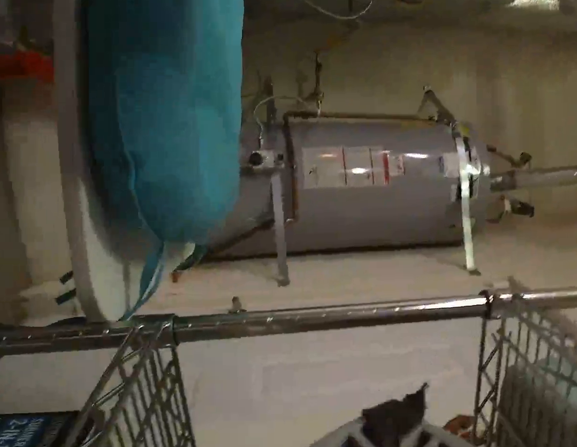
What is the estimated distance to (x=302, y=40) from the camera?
241.8 centimetres

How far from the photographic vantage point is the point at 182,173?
46.0 centimetres

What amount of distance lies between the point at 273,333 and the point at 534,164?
108.54 inches

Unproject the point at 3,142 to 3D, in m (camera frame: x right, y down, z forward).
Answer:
(-1.121, -0.330, 1.899)

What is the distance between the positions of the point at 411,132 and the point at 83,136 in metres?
1.927

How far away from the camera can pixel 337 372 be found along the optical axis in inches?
52.05

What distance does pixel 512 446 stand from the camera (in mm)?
450

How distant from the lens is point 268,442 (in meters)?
1.020

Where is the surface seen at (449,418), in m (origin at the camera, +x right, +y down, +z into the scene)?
(0.376, 0.469, 1.025)

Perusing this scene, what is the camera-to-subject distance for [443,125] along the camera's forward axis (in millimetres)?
2214

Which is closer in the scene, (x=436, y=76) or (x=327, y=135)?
(x=327, y=135)

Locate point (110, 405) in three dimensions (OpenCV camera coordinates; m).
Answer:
(-0.131, 0.127, 0.332)

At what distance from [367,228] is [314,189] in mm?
325

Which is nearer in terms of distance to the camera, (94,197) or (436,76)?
(94,197)

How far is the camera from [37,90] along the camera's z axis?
1885 millimetres

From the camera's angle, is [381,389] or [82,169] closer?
[82,169]

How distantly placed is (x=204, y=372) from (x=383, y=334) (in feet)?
1.964

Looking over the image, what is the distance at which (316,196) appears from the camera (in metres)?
2.086

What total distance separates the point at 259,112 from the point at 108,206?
1.926 metres

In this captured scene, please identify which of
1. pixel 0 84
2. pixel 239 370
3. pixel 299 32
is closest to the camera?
pixel 239 370

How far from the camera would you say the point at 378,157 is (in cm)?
209.9

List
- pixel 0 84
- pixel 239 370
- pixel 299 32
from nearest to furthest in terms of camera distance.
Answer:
pixel 239 370, pixel 0 84, pixel 299 32

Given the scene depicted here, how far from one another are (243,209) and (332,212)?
388 mm
